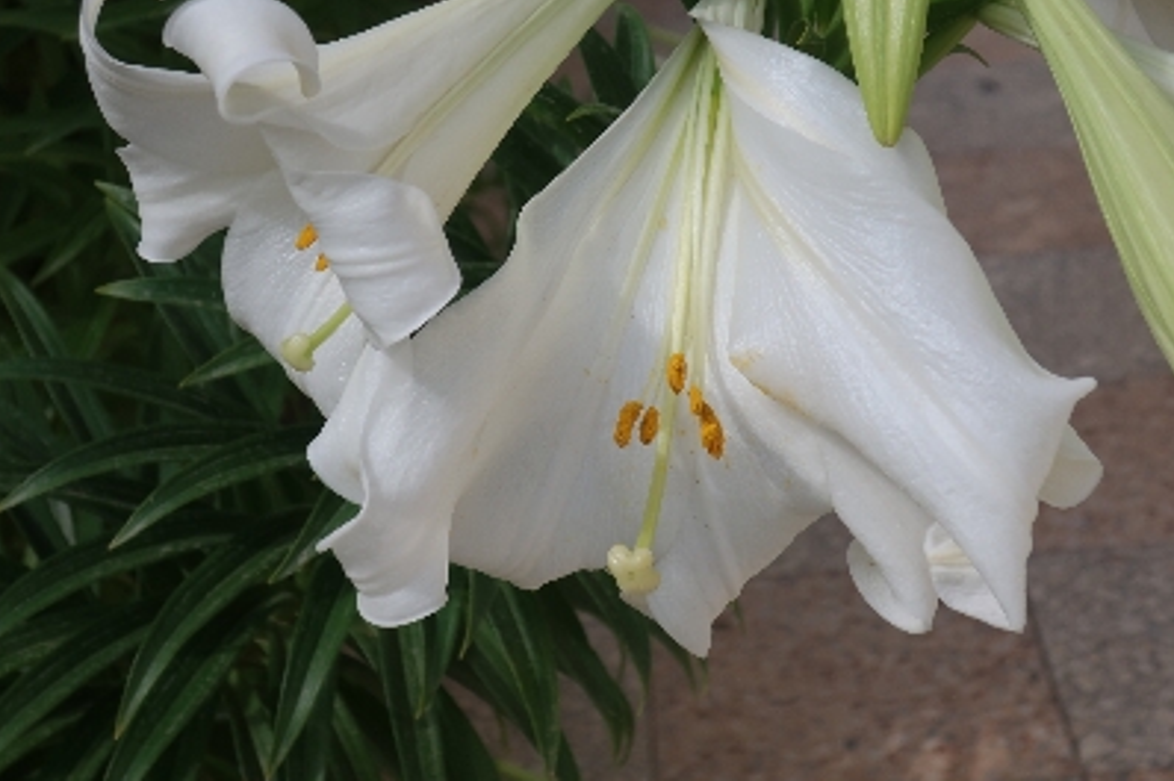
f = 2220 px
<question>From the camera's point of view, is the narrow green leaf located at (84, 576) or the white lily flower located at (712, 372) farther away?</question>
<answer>That would be the narrow green leaf.</answer>
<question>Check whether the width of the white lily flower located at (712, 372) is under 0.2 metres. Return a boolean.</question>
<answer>true</answer>
